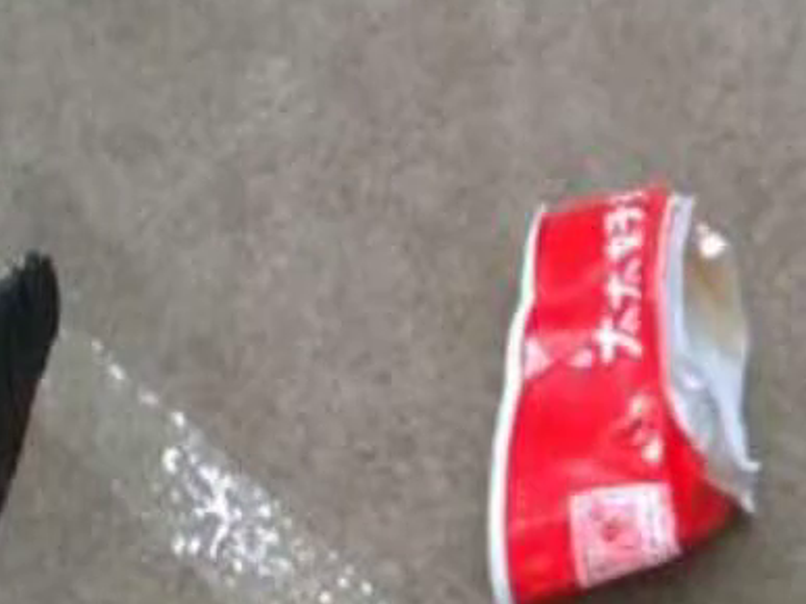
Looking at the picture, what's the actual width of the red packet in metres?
The real width of the red packet is roughly 0.092 metres.

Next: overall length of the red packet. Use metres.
Physically, the red packet is about 0.144 metres in length.

